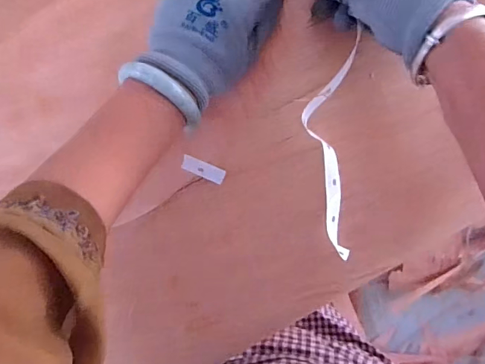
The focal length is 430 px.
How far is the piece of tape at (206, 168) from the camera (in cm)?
37.8
